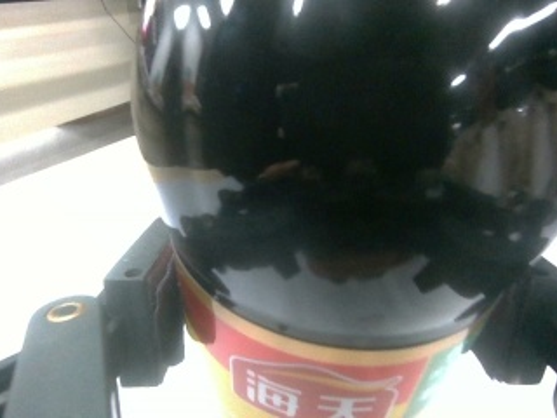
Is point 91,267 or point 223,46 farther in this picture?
point 91,267

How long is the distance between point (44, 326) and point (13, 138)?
1438 mm

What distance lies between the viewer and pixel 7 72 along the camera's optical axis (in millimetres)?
1125

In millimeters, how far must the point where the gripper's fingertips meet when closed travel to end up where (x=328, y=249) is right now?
60

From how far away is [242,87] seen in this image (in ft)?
0.155

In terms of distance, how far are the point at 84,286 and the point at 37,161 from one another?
1.512 meters

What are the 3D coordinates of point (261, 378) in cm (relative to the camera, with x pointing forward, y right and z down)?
(7.5, -0.3, 3.4)

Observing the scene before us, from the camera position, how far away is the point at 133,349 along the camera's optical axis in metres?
0.075

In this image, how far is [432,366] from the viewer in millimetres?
71

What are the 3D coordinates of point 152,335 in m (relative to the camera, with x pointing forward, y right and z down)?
(0.074, -0.025, 0.025)

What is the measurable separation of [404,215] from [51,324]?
2.39 inches

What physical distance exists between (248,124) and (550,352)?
2.86 inches

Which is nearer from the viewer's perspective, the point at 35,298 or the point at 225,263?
the point at 225,263

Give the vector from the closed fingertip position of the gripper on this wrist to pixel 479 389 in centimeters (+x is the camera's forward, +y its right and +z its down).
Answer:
(6.9, 8.8, 8.1)

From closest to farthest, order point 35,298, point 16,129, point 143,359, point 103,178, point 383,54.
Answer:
point 383,54
point 143,359
point 35,298
point 103,178
point 16,129

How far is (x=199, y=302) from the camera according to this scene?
0.074 metres

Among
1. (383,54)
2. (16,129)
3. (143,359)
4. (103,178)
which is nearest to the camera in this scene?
(383,54)

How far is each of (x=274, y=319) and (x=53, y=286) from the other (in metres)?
0.204

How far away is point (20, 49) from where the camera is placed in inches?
44.16

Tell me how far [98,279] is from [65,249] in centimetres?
4.1

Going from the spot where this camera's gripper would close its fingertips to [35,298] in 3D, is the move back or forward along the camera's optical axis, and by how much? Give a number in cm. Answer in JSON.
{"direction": "forward", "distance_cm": 9.9}

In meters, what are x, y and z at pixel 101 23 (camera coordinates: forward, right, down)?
(1.264, -0.593, -0.623)

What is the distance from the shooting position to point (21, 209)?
0.310 meters

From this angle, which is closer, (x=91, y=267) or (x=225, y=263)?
(x=225, y=263)

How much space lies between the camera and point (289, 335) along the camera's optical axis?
6.6 cm

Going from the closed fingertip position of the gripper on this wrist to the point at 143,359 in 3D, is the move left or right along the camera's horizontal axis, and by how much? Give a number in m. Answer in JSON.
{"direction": "left", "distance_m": 0.037}

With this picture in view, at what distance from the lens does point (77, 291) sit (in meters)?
0.217
